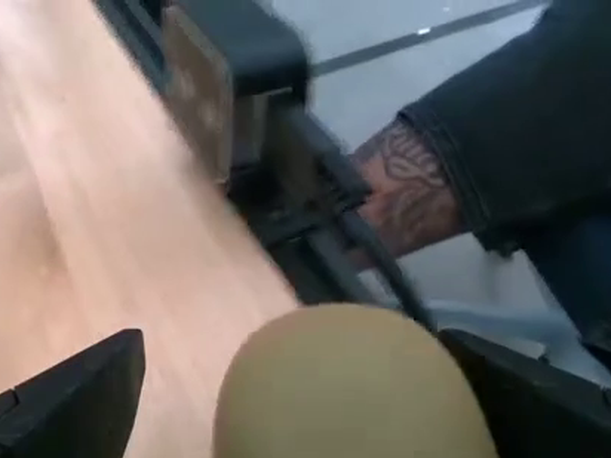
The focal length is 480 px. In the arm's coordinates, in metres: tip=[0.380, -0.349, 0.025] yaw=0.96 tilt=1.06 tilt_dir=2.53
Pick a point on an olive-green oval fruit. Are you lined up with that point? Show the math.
Olive-green oval fruit: pixel (367, 423)
Spot straight below the gripper: (296, 355)
Error right in the picture ≈ 0.008 m
Error up in the picture ≈ -0.026 m
Picture right, in the arm's axes = (cos(yaw), sin(yaw)) = (cos(0.96), sin(0.96)) = (0.574, 0.819)
Picture up, in the arm's axes = (-sin(yaw), cos(yaw)) = (-0.819, 0.574)
Move = error right × picture right + error up × picture up = 0.008 × (0.574, 0.819) + (-0.026) × (-0.819, 0.574) = (0.026, -0.008) m
Target = tip + move = (0.380, -0.349) + (0.026, -0.008) = (0.406, -0.357) m
Length of the move = √(0.026² + (-0.008)²) = 0.027 m
Lined up (within 0.02 m)? 0.027 ≥ 0.02, so no
